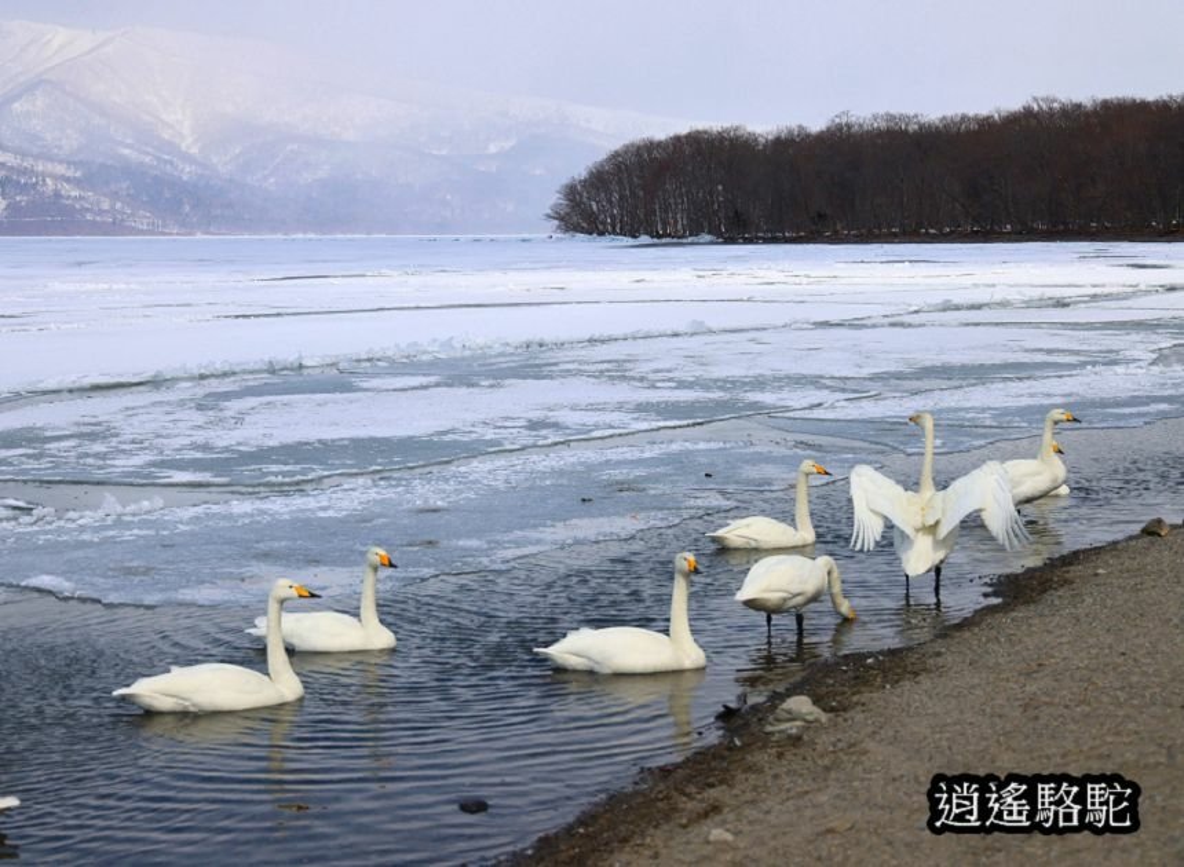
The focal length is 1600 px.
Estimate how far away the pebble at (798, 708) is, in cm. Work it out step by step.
Edges: (775, 711), (827, 716)
Real size ~ 19.6 cm
Size in the image = sqrt((827 - 775)**2 + (716 - 711)**2) = 52 px
Depth = focal length * real size / size in the image = 1600 * 19.6 / 52 = 603.1 cm
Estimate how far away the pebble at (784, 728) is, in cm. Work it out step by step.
Edges: (764, 726), (809, 724)
Real size ~ 16.7 cm
Size in the image = sqrt((809 - 764)**2 + (726 - 724)**2) = 45 px
Depth = focal length * real size / size in the image = 1600 * 16.7 / 45 = 593.8 cm
